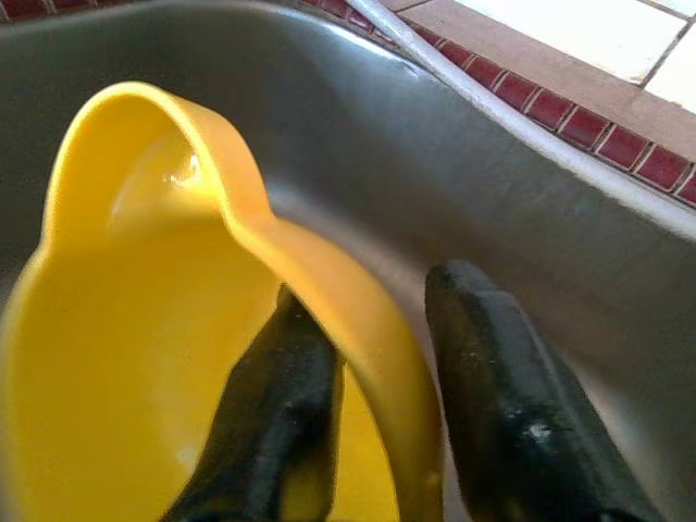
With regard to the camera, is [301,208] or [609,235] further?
[301,208]

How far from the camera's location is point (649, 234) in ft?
0.648

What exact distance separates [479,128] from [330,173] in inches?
4.18

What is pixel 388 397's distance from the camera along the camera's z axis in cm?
6.3

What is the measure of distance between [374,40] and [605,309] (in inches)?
7.57

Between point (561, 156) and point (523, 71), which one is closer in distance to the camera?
point (561, 156)

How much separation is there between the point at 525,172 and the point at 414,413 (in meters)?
0.184

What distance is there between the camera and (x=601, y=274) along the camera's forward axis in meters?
0.222

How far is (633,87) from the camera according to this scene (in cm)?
25.5

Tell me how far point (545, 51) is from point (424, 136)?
0.109 meters

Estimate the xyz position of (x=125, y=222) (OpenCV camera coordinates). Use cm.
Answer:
(-5.5, -0.9, 11.1)

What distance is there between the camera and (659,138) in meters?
0.221

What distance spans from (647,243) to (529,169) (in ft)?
0.210

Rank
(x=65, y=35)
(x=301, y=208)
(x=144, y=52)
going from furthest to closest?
1. (x=301, y=208)
2. (x=144, y=52)
3. (x=65, y=35)

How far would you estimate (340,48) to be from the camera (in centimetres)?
24.5

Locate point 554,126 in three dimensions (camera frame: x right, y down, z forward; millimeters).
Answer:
(108, -65, 217)

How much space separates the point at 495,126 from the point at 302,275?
0.597ft

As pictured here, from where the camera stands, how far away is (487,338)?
6.3cm

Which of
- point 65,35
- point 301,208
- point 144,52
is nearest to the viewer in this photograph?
point 65,35

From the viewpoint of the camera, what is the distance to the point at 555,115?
220 millimetres

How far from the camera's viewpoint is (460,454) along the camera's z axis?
0.197 ft

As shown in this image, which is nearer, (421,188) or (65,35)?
(65,35)

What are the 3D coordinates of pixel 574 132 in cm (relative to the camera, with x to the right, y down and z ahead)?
(11.8, -6.2, 21.5)
